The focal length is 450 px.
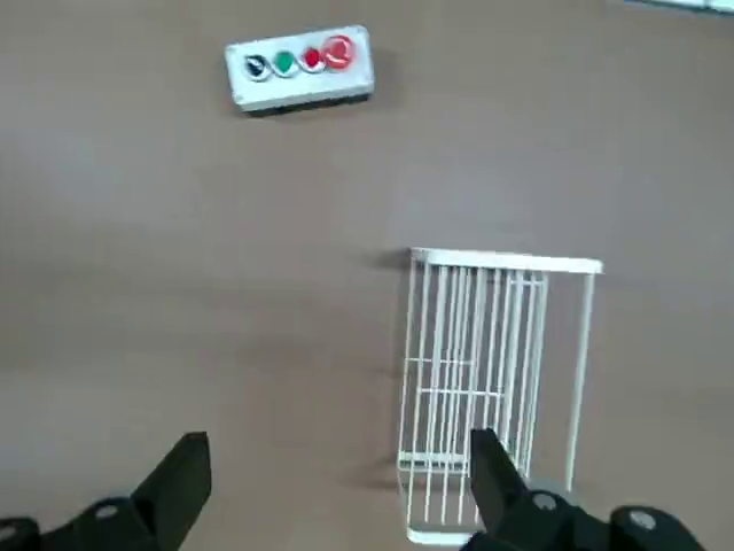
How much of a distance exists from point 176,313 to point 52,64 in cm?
36.9

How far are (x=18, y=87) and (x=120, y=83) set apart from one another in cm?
13.4

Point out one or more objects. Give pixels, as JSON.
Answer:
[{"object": "white wire rack", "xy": [489, 383]}]

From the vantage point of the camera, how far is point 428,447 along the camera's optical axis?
638 millimetres

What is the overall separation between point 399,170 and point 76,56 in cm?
45.8

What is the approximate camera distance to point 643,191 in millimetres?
617

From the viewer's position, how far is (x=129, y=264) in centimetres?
61.2

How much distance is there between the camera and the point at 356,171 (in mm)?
608

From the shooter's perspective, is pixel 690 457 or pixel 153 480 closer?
pixel 153 480

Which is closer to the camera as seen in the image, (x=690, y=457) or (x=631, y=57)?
(x=631, y=57)

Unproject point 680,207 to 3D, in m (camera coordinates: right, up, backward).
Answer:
(0.439, 0.099, -0.619)

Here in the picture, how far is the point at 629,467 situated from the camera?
2.130 feet

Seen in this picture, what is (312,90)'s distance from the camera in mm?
541

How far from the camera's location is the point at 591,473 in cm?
65.0

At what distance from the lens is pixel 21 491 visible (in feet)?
2.08

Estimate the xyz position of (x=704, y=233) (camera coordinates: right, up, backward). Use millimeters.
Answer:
(475, 62, -622)

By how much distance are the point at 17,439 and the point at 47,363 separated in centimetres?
11.9

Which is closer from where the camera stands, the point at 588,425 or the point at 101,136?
the point at 101,136
